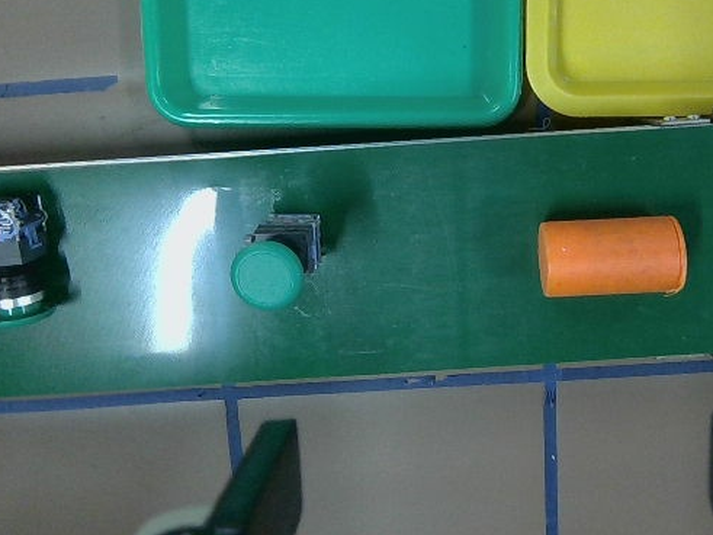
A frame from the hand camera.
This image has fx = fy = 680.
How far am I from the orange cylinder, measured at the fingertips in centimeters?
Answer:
25.2
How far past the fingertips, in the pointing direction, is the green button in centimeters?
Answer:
19.6
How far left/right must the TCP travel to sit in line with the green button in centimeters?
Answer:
left: 10.9
